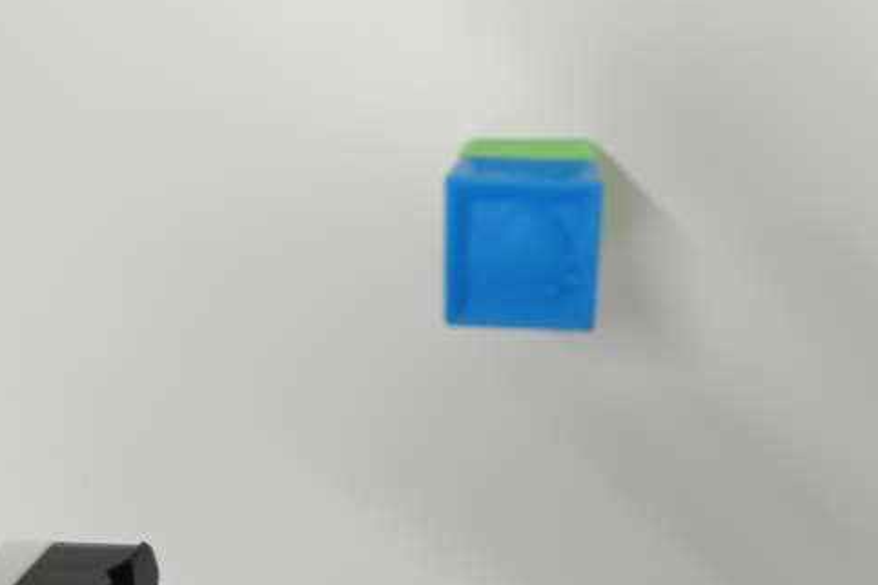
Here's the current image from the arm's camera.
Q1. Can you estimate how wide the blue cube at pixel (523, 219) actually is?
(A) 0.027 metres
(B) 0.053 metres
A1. (B) 0.053 metres

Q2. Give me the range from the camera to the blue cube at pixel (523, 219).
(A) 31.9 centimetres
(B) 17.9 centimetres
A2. (A) 31.9 centimetres

